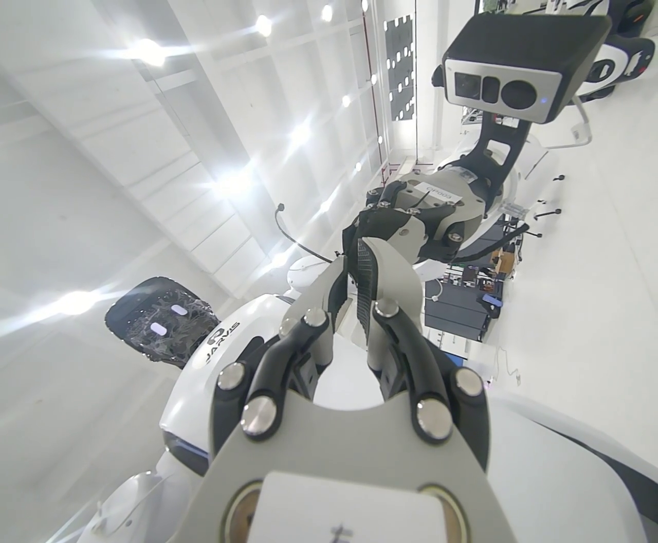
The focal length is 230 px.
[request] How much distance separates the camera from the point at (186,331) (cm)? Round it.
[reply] 51 cm
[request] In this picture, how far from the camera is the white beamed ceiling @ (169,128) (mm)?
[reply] 3461 mm
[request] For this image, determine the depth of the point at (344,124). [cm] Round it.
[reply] 621 cm
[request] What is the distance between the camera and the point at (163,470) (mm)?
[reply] 349 mm
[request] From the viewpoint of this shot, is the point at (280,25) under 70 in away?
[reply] nope
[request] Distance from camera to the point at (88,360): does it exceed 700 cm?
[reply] nope
